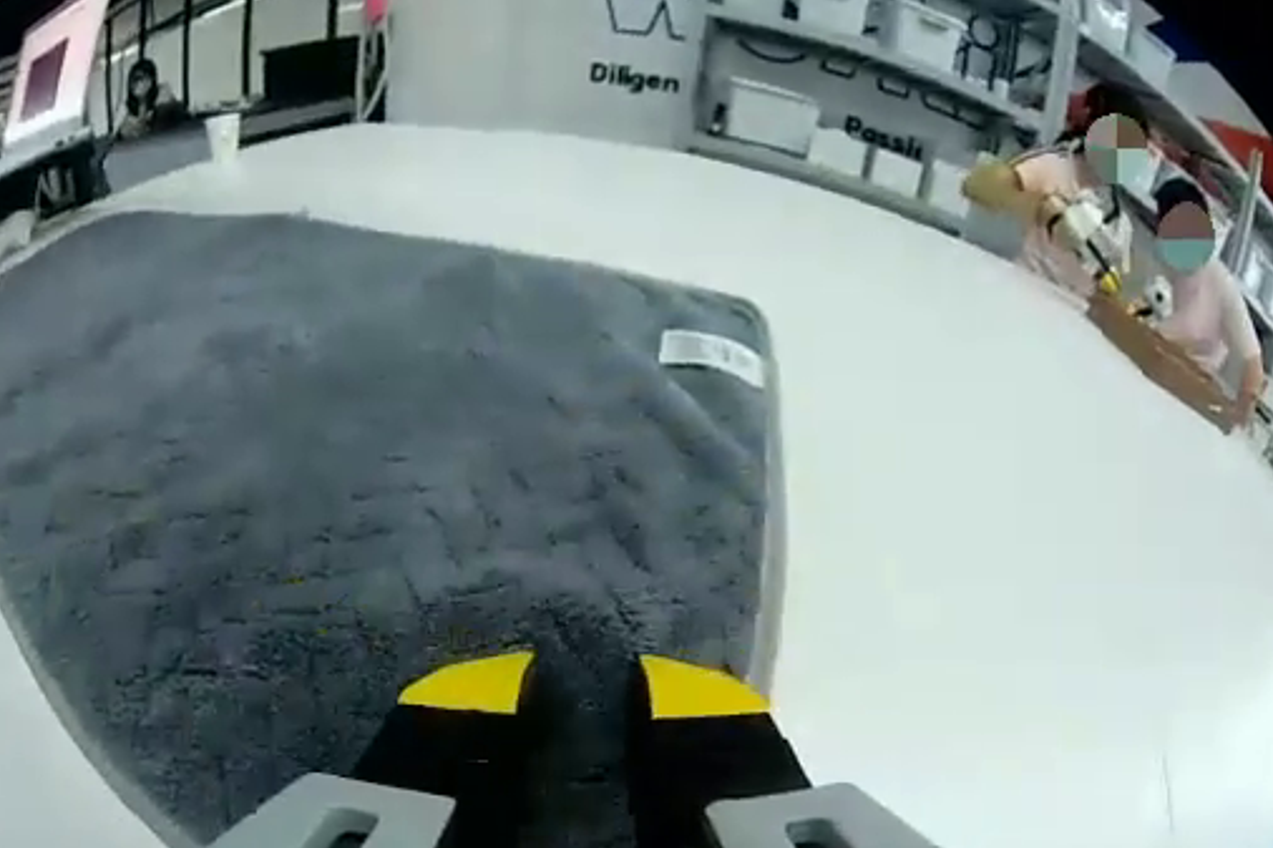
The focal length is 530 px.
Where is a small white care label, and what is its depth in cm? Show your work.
Position in the image: (685, 348)
Endpoints: (663, 342), (763, 369)
Apparent size = sqrt((763 - 663)^2 + (369 - 342)^2) = 104 px
True size ≈ 5.1 cm
Depth = focal length * true size / apparent size = 530 * 5.1 / 104 = 26.0 cm
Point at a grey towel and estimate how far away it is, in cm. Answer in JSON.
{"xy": [277, 466], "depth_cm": 16.4}
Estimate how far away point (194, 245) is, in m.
0.346
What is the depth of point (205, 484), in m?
0.152
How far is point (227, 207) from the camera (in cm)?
45.0
